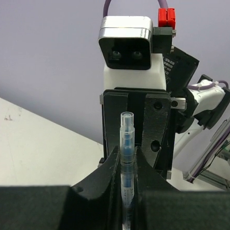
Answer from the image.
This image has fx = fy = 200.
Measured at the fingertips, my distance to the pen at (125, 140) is 2.4 centimeters.
